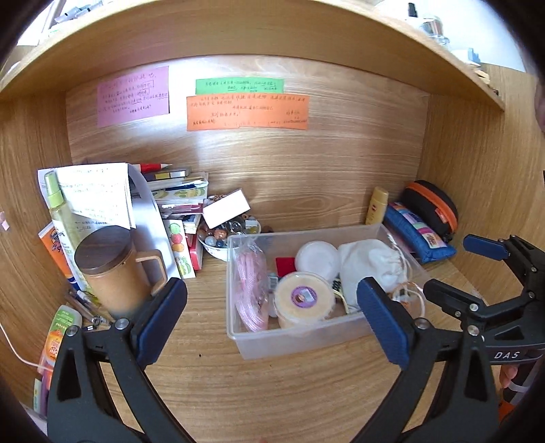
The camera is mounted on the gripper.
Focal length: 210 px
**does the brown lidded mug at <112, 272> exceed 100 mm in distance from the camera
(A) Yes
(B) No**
(A) Yes

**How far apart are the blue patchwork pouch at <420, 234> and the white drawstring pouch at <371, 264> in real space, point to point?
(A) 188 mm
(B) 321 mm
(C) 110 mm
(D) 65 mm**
(A) 188 mm

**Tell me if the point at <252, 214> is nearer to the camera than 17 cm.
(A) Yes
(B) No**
(B) No

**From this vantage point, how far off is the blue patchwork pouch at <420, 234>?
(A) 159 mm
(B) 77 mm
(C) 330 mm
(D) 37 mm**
(C) 330 mm

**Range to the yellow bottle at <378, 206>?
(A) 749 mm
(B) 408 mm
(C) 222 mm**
(B) 408 mm

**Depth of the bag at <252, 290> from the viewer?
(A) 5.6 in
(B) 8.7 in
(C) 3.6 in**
(B) 8.7 in

